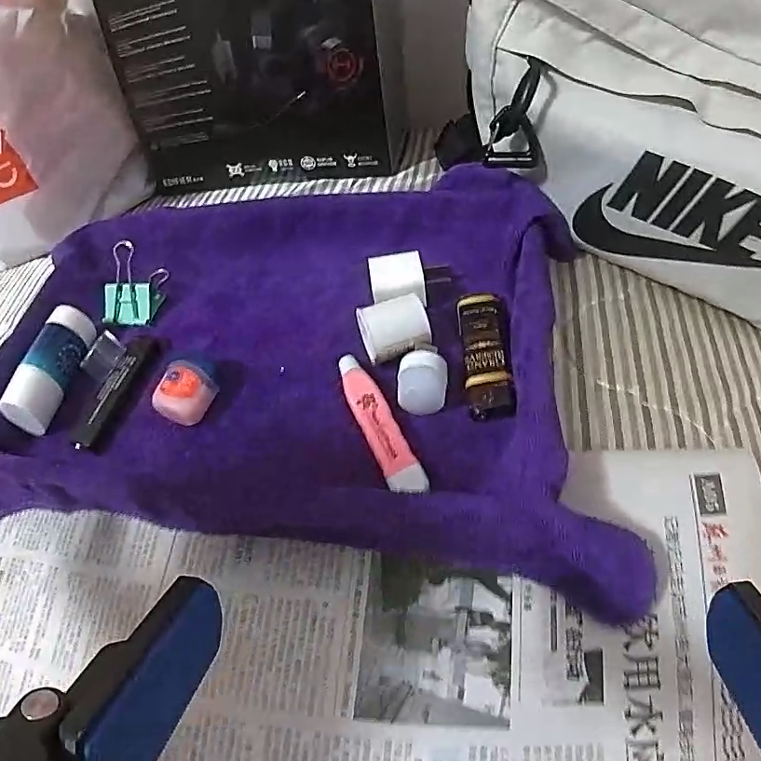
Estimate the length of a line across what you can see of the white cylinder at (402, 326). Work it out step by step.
True size ≈ 3.3 cm
Opposite edges: (362, 338), (428, 319)
Size in pixels = sqrt((428 - 362)^2 + (338 - 319)^2) = 69 px
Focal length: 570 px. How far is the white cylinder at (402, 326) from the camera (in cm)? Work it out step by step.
Distance from the camera = focal length * true size / size in pixels = 570 * 3.3 / 69 = 27.3 cm
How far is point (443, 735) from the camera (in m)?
0.193
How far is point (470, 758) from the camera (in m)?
0.188
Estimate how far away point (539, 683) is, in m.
0.204
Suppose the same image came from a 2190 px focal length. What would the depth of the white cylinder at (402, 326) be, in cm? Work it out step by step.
Distance from the camera = focal length * true size / size in pixels = 2190 * 3.3 / 69 = 104.7 cm
